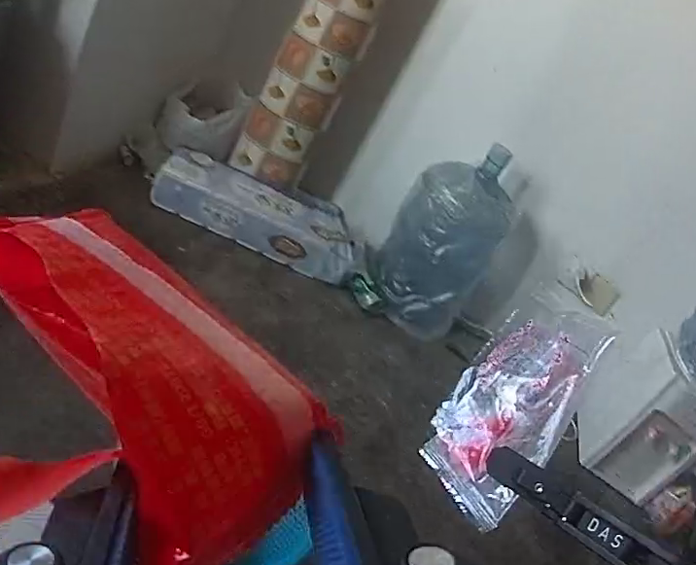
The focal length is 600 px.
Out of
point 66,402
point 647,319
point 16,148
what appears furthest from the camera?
point 647,319

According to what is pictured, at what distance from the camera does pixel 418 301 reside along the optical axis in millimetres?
1452

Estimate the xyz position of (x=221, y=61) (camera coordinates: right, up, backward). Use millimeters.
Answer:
(-347, 645, -1629)

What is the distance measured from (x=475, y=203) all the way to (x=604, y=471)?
778 millimetres

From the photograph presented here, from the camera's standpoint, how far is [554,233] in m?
1.522

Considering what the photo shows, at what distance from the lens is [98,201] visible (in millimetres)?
1258

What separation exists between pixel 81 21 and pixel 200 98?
516 mm

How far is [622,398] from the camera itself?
142.5cm

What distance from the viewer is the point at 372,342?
4.475 feet

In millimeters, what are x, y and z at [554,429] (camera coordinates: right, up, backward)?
(119, -80, -317)

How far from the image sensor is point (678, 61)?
1256 mm

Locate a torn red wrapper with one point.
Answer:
[162, 363]

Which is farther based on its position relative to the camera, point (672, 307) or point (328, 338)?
point (672, 307)

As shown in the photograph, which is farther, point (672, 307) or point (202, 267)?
point (672, 307)

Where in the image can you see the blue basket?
(269, 552)

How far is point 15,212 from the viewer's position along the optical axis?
1089mm

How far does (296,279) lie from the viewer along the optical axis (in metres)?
1.404

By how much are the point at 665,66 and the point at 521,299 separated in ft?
2.433

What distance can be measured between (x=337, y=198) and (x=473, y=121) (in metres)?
0.448
